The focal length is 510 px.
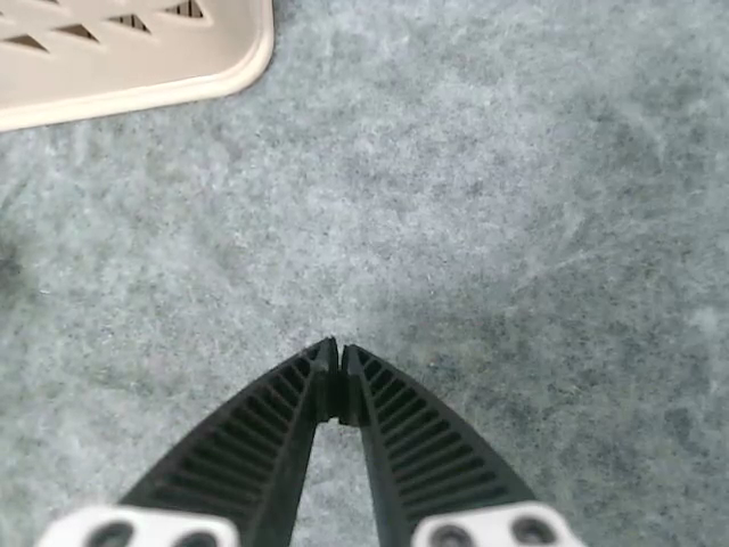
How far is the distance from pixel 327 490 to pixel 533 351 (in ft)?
0.222

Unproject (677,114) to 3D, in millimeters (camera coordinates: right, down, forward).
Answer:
(87, -46, 148)

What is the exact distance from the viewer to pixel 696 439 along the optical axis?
130 millimetres

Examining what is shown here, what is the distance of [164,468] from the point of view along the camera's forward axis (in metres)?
0.082

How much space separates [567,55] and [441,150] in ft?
0.156

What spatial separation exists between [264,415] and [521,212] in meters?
0.092

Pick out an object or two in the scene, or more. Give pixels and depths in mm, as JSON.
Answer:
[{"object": "basket", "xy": [138, 58], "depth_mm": 152}]

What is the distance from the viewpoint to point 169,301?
160 millimetres

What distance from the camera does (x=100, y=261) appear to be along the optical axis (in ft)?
0.544

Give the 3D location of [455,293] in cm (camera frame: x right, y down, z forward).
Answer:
(2.3, 0.6, 14.7)

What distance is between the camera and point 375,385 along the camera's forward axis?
11.4cm

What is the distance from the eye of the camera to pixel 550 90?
0.508 ft

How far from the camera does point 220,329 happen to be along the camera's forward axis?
15.6cm

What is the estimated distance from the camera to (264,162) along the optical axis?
0.540 ft

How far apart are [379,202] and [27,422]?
0.418ft

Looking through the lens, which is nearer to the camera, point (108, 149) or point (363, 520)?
point (363, 520)

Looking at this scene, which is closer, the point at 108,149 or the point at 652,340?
the point at 652,340
